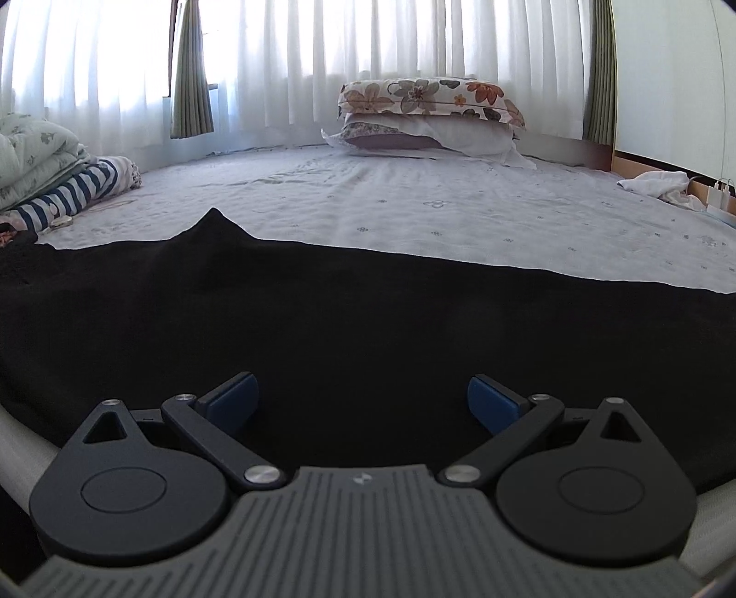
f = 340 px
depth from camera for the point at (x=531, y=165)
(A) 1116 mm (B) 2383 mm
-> (A) 1116 mm
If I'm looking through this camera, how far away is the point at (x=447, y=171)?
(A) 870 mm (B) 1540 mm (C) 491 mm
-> (A) 870 mm
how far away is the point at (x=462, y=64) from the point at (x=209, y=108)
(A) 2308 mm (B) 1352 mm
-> (B) 1352 mm
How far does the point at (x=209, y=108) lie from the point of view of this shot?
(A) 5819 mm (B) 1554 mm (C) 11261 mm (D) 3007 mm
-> (B) 1554 mm
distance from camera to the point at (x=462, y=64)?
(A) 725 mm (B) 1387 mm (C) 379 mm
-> (B) 1387 mm
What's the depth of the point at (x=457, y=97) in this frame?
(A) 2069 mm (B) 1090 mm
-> (B) 1090 mm
